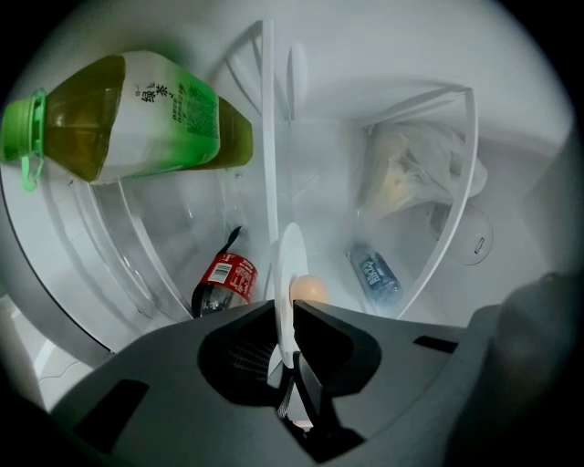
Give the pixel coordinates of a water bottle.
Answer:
[374, 274]

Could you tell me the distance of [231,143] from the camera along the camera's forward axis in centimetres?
16.1

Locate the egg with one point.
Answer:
(311, 290)

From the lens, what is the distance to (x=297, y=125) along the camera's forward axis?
0.28 metres

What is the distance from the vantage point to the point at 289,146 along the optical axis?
0.997 ft

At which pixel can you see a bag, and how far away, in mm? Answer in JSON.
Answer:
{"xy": [411, 169], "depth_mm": 207}

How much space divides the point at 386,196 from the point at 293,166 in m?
0.23

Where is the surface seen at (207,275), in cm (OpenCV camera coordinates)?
(-14.9, 7.8, 22.2)

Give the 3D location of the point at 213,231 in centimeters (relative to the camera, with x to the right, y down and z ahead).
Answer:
(-24.3, -0.6, 41.0)

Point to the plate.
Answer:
(290,259)

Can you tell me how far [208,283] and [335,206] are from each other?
0.35m

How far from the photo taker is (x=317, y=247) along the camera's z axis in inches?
17.62

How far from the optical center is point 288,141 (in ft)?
0.98

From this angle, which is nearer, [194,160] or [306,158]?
[194,160]

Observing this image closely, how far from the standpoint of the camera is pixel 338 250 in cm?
44.5

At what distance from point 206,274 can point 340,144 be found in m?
0.41

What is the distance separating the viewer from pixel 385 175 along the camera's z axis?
236mm

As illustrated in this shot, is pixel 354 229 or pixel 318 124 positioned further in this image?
pixel 354 229

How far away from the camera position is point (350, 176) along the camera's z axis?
32.8 cm

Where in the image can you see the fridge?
(511, 109)

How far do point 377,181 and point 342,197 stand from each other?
4.24 inches

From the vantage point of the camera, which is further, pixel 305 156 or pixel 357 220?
pixel 357 220

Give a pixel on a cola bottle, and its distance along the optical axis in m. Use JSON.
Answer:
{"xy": [224, 283], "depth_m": 0.215}
